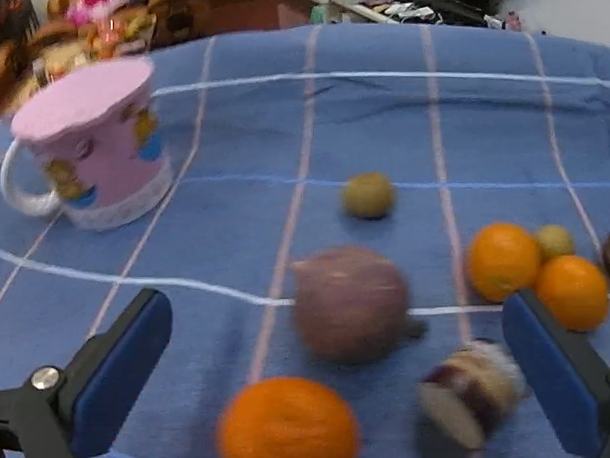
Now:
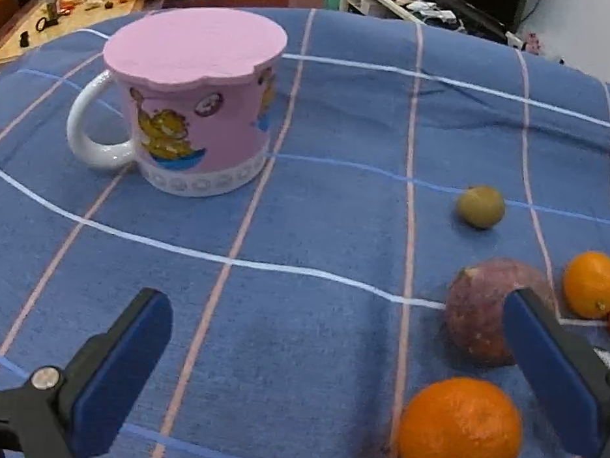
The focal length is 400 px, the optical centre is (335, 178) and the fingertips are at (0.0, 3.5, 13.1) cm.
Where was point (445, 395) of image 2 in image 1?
[259, 396]
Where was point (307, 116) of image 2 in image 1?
[211, 139]
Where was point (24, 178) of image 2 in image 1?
out of view
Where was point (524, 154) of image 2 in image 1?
[435, 131]
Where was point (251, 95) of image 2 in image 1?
[120, 132]
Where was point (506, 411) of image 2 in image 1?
[325, 414]
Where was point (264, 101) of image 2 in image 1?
[139, 134]
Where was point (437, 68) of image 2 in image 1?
[331, 64]
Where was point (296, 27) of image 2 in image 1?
[196, 58]
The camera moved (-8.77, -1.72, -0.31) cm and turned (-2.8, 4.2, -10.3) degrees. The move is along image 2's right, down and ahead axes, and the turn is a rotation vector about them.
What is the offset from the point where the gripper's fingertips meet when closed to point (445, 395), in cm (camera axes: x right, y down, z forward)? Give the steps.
Match in image 1: (259, 396)
Lens distortion: too large to triangulate
Depth ~ 12.3 cm
Right of the camera ~ 3.9 cm
Down from the camera ~ 7.7 cm
From the fingertips = (right, down, depth) - fingertips = (3.9, 7.7, 12.3) - (0.0, 3.5, 13.1) = (3.9, 4.2, -0.8) cm
Would the fingertips close on that exact spot? no
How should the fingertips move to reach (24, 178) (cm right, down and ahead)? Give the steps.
Match in image 1: out of view, so can't triangulate
Depth ~ 19.0 cm
Right of the camera ~ -19.0 cm
Down from the camera ~ 0.0 cm
From the fingertips = (right, down, depth) - fingertips = (-19.0, 0.0, 19.0) - (0.0, 3.5, 13.1) = (-19.0, -3.5, 5.9) cm
Would the fingertips close on that exact spot? no
